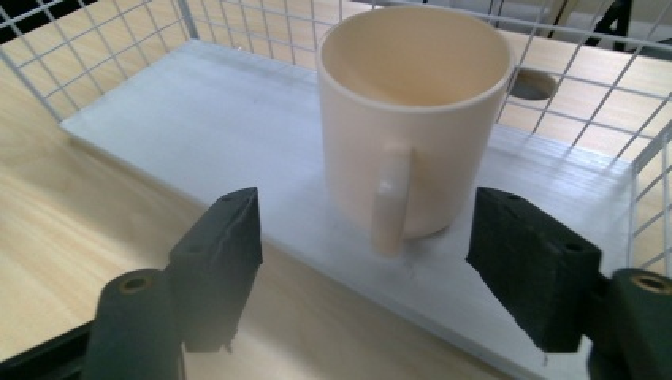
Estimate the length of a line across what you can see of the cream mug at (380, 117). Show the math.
True size: about 7.6 cm
Opposite edges: (319, 96), (482, 153)
Apparent size = sqrt((482 - 319)^2 + (153 - 96)^2) = 173 px
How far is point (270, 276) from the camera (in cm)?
19.9
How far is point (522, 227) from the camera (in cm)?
8.2
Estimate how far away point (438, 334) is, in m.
0.169
